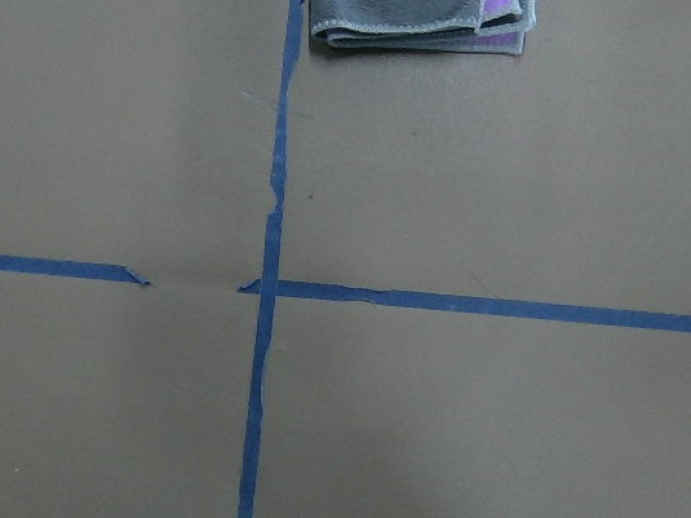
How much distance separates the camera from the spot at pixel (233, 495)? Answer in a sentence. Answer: The distance between the camera and the spot at pixel (233, 495) comes out to 364 mm.
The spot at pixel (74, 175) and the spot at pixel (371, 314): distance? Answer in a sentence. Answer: The distance separating the spot at pixel (74, 175) and the spot at pixel (371, 314) is roughly 205 mm.
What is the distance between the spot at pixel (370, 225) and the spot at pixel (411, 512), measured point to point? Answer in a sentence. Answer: The Euclidean distance from the spot at pixel (370, 225) to the spot at pixel (411, 512) measures 174 mm.
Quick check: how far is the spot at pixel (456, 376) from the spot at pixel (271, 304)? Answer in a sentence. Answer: The actual distance between the spot at pixel (456, 376) and the spot at pixel (271, 304) is close to 120 mm.
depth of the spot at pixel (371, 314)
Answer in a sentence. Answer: The distance from the camera to the spot at pixel (371, 314) is 363 mm.
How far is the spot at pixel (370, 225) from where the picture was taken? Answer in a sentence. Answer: Seen from the camera, the spot at pixel (370, 225) lies at a depth of 364 mm.
